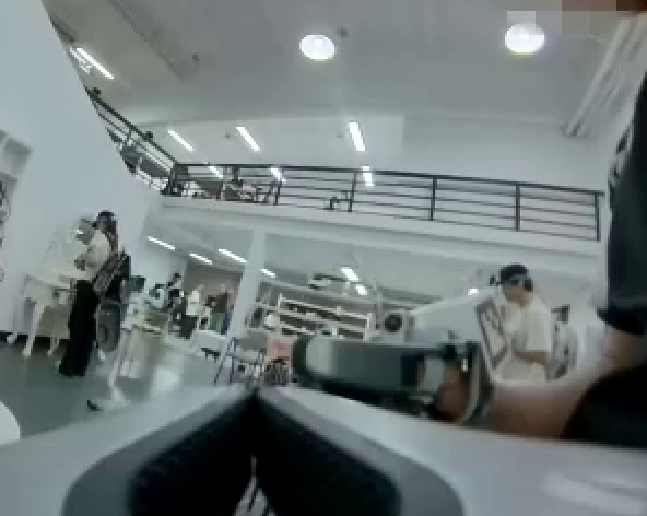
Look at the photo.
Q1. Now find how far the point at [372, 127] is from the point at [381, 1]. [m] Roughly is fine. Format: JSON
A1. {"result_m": 2.6}

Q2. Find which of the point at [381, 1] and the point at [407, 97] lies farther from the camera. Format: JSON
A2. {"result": "point at [407, 97]"}

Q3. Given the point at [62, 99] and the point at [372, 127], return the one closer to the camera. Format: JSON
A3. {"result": "point at [62, 99]"}

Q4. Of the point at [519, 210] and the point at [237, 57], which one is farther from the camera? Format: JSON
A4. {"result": "point at [237, 57]"}

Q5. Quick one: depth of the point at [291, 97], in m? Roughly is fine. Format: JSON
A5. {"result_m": 6.8}

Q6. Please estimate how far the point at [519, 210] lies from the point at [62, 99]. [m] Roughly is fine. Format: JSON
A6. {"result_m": 6.6}

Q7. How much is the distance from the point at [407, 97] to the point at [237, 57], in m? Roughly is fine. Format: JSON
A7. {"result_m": 3.9}

